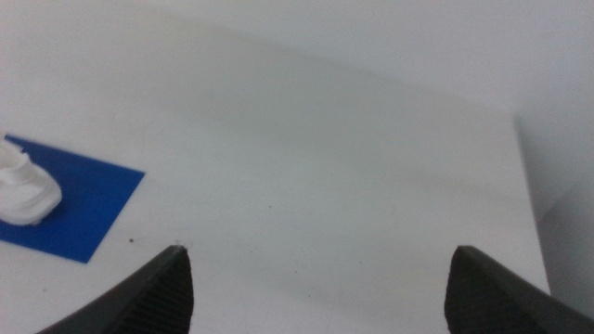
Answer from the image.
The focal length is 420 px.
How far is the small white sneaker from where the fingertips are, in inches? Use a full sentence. Measured from the fingertips, the small white sneaker is 11.6 inches away.
